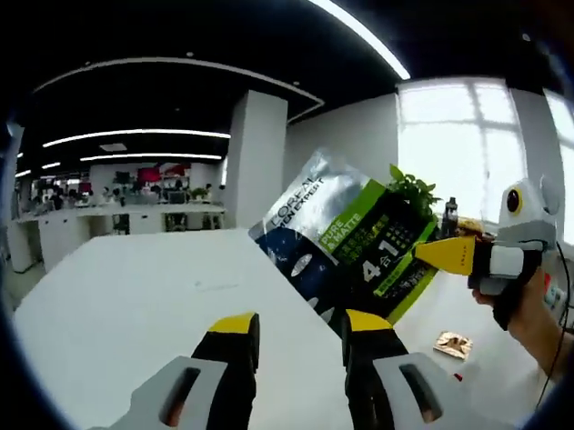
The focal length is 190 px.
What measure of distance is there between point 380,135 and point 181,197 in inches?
151.46

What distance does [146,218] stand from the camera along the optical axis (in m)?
1.682

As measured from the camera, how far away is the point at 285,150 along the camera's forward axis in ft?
13.677

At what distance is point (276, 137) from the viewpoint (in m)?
2.829

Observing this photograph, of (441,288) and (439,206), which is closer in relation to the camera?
(441,288)

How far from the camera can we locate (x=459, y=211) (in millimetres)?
1412

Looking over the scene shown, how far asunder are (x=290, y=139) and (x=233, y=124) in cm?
147.3

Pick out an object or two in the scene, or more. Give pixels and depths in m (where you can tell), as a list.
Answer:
- dark bottle (451,215): 0.531 m
- small brown packet (453,344)
- green plant (415,190): 0.708 m
- white table (133,305)

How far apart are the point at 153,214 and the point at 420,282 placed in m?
2.267

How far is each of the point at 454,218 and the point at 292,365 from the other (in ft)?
2.421

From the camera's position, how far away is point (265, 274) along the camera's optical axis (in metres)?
0.426

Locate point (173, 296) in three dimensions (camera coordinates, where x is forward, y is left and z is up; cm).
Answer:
(27.6, 20.5, -14.1)

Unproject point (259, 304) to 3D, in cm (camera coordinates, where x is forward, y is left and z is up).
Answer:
(29.7, 4.7, -14.9)

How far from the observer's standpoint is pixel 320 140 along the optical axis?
10.712 ft

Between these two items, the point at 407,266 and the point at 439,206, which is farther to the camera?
the point at 439,206

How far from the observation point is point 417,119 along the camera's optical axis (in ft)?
5.752

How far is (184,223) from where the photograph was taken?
12.233 feet

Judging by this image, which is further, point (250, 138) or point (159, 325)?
point (250, 138)
